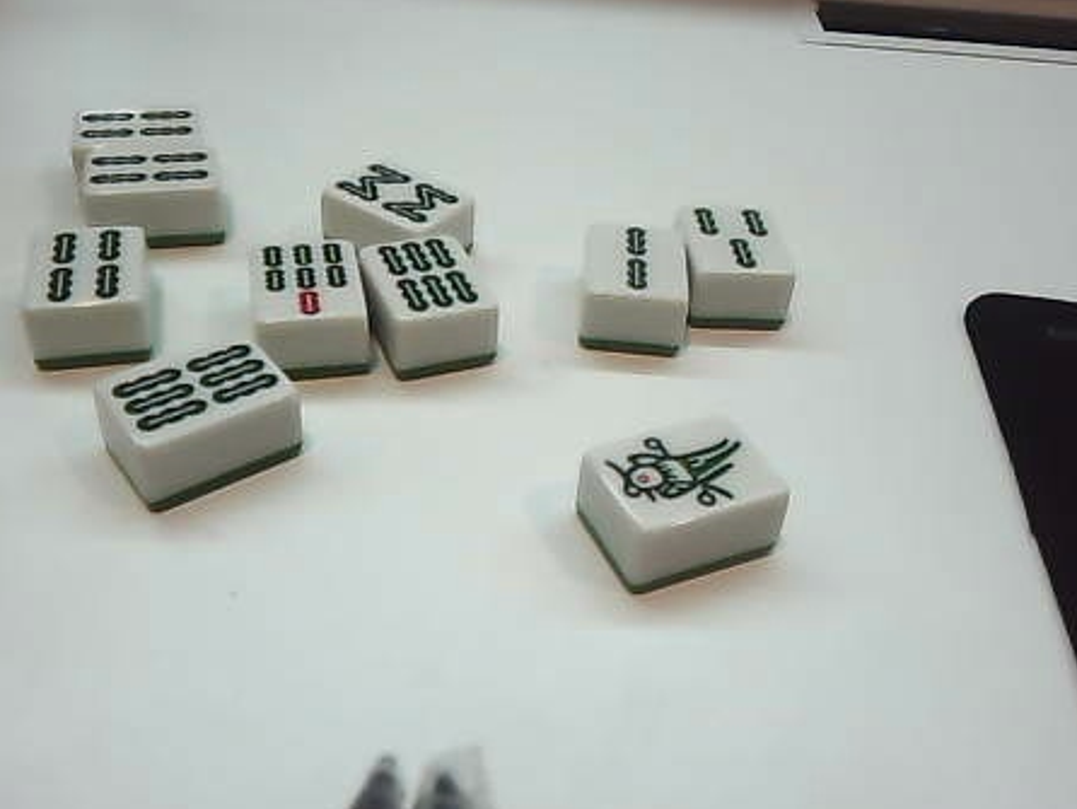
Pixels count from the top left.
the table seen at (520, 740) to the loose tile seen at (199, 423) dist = 11 cm
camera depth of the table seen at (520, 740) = 23 cm
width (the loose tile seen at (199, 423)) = 5 cm
